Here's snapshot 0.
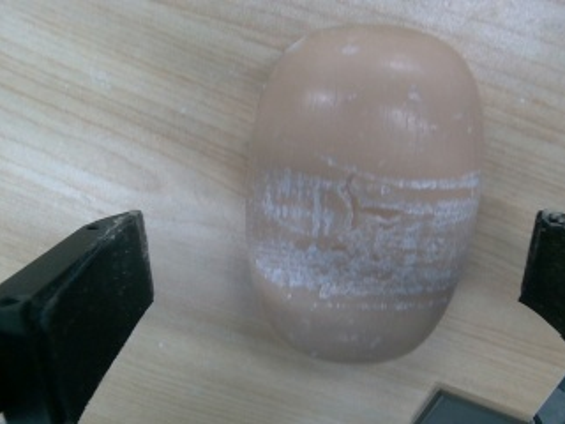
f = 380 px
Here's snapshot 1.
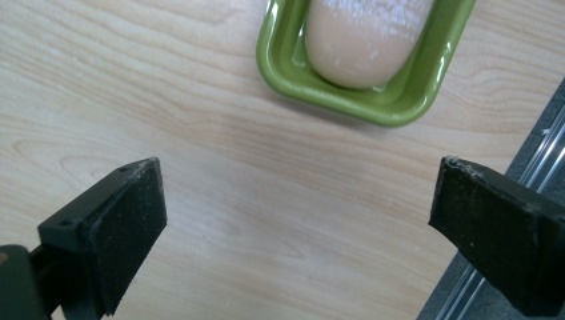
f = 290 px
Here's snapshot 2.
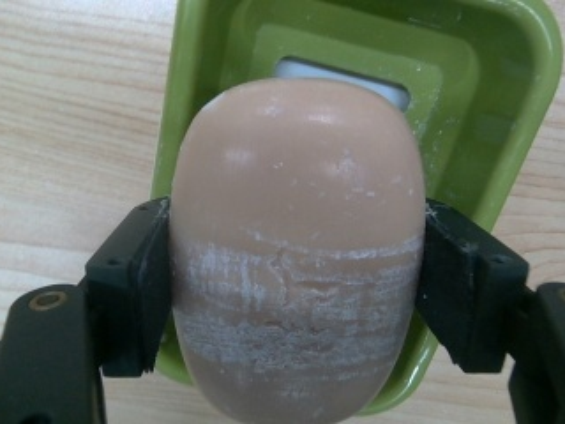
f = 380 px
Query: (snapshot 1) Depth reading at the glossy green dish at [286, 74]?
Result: 14.5 centimetres
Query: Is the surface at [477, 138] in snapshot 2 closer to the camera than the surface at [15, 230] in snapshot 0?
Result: Yes
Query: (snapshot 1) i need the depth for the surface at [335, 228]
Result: 19.9 centimetres
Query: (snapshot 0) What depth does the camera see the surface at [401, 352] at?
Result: 10.2 centimetres
